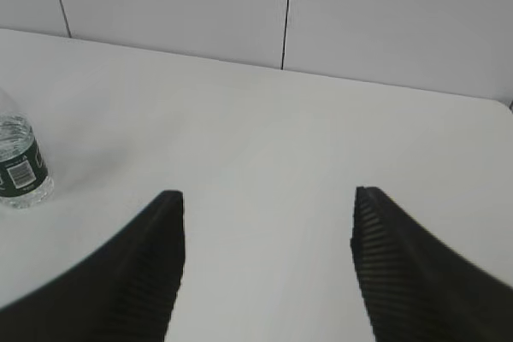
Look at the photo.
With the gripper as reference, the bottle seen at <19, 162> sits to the left.
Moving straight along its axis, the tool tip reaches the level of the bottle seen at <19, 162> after 29.6 centimetres.
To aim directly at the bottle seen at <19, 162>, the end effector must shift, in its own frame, down.
